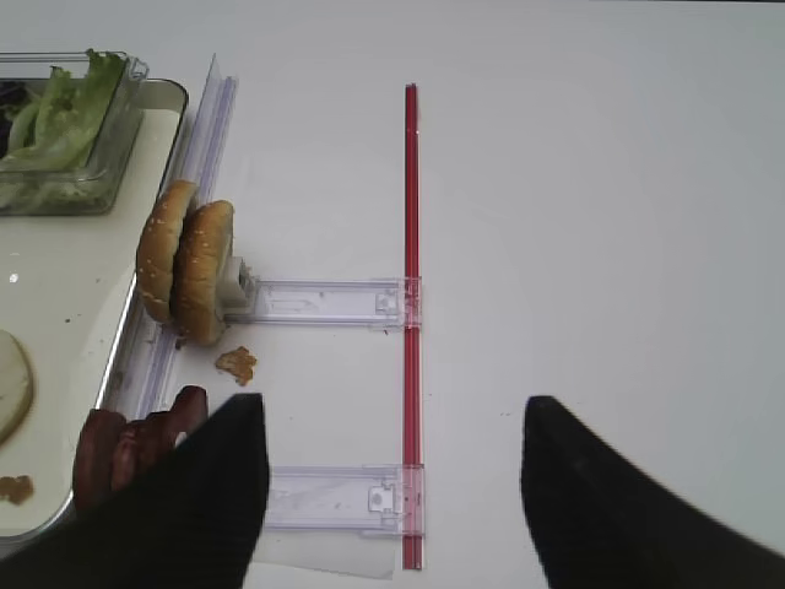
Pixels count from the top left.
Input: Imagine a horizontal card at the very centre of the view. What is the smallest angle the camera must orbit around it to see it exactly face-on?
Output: 31°.
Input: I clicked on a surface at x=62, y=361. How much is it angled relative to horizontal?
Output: 1°.
